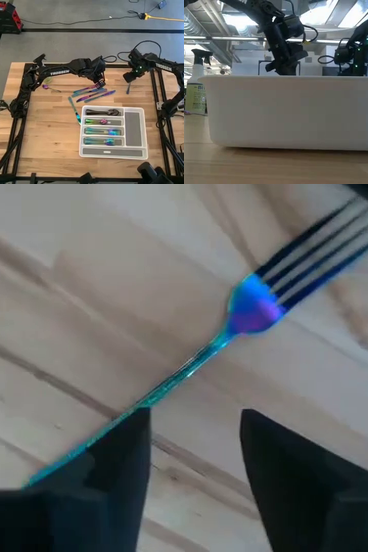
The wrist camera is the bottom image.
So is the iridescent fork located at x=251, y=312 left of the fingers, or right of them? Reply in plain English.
Right!
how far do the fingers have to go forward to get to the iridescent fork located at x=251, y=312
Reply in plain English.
0.059 metres forward.
